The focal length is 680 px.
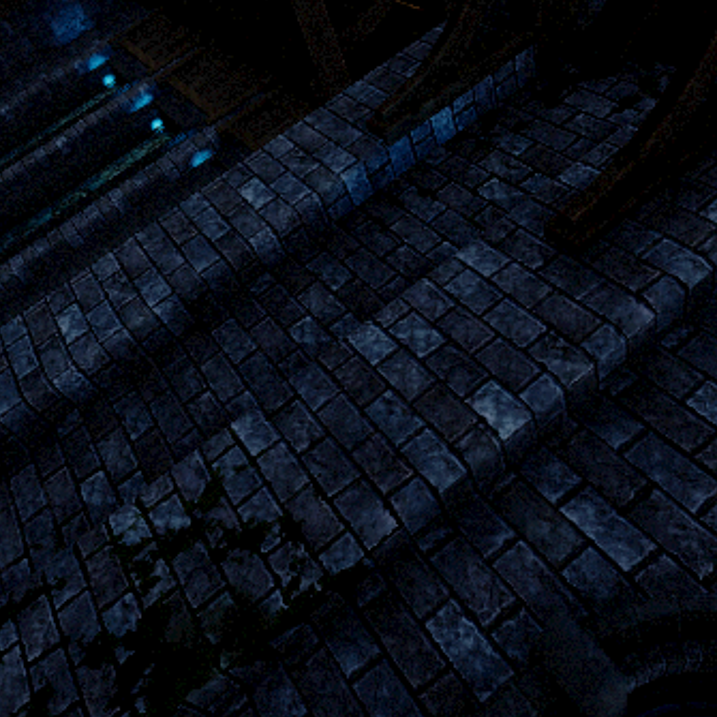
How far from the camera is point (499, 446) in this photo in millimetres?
3104

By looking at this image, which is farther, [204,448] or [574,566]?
[204,448]

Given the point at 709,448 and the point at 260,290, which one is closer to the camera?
the point at 709,448

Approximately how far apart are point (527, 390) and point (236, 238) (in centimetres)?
214

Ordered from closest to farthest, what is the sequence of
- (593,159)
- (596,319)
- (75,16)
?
(596,319) → (593,159) → (75,16)

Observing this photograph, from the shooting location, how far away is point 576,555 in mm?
2994

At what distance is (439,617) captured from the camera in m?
3.00

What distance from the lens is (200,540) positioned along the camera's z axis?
3.17 metres

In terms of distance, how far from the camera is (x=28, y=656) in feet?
10.1

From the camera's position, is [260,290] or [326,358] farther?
[260,290]

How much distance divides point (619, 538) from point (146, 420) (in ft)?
8.47

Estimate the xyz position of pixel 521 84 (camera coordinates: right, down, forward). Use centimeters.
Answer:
(114, -197, 483)

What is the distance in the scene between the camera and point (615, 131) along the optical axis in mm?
4327

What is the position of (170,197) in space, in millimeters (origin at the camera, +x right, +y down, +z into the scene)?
(-3157, -2697, 10921)

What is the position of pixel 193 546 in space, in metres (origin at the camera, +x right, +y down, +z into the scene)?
(-0.76, 0.84, 3.16)

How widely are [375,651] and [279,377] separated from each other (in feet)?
5.11

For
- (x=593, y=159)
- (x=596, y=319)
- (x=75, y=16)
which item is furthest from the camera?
(x=75, y=16)

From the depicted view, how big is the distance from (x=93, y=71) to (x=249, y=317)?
13400 millimetres

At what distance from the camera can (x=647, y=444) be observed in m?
3.17

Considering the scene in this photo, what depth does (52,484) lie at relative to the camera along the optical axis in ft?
13.0

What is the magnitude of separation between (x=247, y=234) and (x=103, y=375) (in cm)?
128

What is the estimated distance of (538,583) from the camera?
9.75ft

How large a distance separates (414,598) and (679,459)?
4.18 feet
